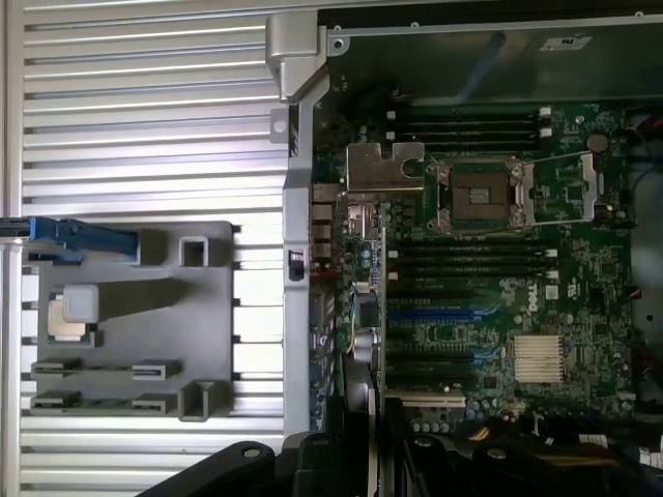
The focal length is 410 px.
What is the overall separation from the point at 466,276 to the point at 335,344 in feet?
0.477

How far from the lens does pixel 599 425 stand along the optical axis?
1.232 feet

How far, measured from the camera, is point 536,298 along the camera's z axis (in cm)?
39.4

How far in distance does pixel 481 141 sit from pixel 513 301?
16.1 cm

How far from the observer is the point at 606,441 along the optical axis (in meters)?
0.346

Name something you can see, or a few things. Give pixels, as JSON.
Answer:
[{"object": "gpu", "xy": [353, 342]}]

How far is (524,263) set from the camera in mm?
394

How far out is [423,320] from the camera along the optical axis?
15.83 inches

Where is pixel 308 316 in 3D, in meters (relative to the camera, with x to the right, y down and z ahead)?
(-0.014, 0.040, 0.259)

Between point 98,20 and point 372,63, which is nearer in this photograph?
point 372,63

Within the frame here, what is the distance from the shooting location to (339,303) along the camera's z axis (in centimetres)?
40.9

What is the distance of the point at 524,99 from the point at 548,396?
0.288 m

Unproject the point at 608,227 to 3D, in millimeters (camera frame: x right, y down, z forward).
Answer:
(269, -25, 391)

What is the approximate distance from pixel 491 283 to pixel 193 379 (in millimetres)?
324

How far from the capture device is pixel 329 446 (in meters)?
0.095

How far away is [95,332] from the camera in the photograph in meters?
0.440

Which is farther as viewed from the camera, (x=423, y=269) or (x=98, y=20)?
(x=98, y=20)

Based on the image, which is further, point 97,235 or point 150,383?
point 150,383
